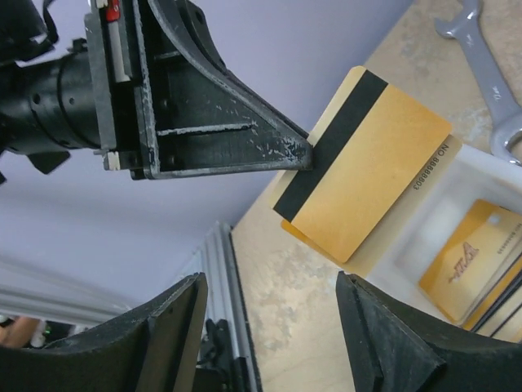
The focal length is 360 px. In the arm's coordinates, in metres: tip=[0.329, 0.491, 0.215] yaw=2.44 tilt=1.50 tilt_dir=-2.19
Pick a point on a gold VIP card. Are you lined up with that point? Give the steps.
Gold VIP card: at (468, 263)
Going straight down, the gripper lands at: (489, 343)
Error right in the image ≈ 0.012 m (measured in the arm's xy plane; from this camera angle, the point appears left of the landing spot)
Error up in the image ≈ 0.052 m
Image right, in the arm's axes = (cos(yaw), sin(yaw)) = (cos(2.44), sin(2.44)) = (-0.764, 0.645)
Image up, in the arm's axes = (-sin(yaw), cos(yaw)) = (-0.645, -0.764)
Move = error right × image right + error up × image up = 0.012 × (-0.764, 0.645) + 0.052 × (-0.645, -0.764) = (-0.043, -0.032) m
Target = tip + move = (0.329, 0.491) + (-0.043, -0.032) = (0.286, 0.459) m
Length of the move = √((-0.043)² + (-0.032)²) = 0.054 m
Lined up (within 0.02 m)? 0.054 ≥ 0.02, so no
